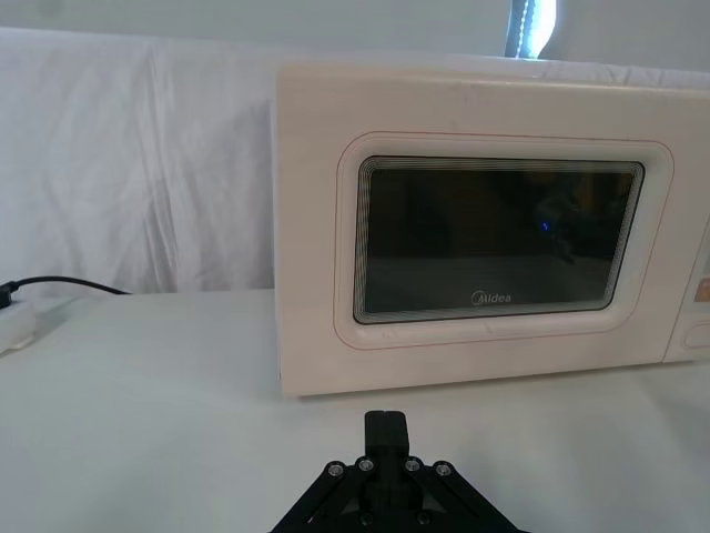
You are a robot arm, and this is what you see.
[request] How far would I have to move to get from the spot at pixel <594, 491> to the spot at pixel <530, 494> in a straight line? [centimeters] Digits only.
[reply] 4.2
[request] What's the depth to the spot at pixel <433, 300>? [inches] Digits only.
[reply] 13.5
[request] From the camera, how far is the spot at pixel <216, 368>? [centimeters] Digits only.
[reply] 39.9
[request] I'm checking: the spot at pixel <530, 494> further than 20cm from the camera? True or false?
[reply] True.
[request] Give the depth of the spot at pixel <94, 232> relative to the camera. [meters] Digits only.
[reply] 0.575
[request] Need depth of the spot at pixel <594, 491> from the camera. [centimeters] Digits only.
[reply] 27.7
